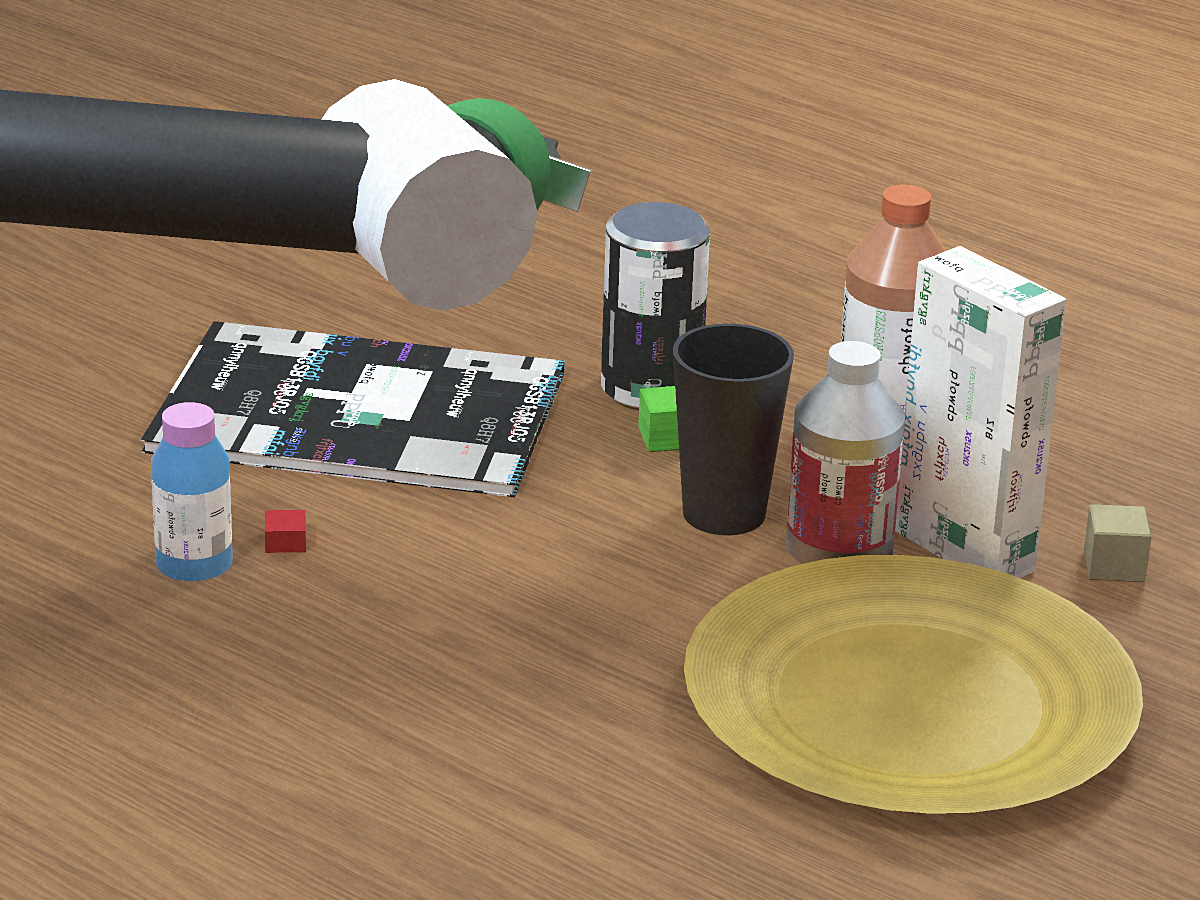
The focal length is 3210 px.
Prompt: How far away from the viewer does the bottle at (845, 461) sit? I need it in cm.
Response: 187

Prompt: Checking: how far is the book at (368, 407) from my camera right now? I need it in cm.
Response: 204

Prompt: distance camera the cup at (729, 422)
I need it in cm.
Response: 189

